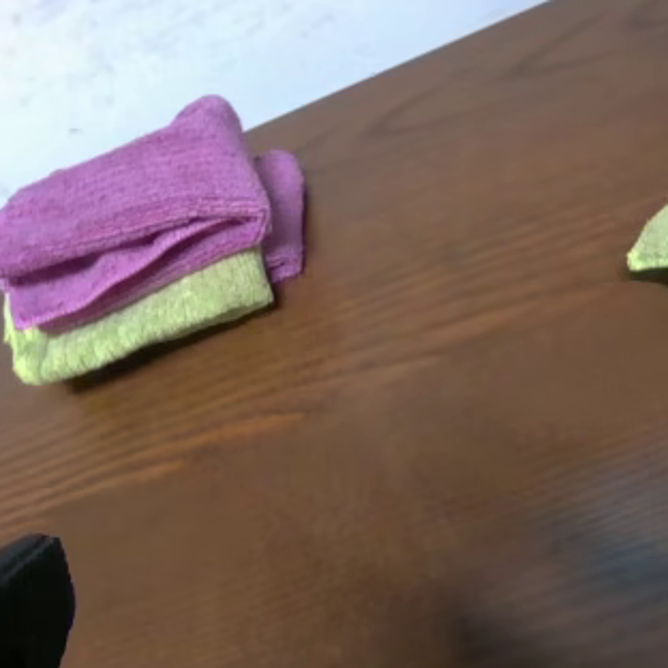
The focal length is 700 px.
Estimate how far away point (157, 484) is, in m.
0.331
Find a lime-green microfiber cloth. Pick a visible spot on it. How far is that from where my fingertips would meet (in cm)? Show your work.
Where the fingertips would meet: pixel (373, 572), depth ≈ 9.5 cm
Lime-green microfiber cloth: pixel (219, 294), depth ≈ 37.7 cm
Ahead = object depth − fingertip depth = 37.7 − 9.5 = 28.2 cm
Right of the fingertips ≈ -8.6 cm
Down from the fingertips ≈ -5.1 cm
Distance = √(ahead² + right² + down²) = √(28.2² + (-8.6)² + (-5.1)²) = 29.9 cm
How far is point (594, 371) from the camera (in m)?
0.291
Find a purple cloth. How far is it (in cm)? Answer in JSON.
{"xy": [144, 215], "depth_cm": 35.5}
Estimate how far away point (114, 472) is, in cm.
34.8
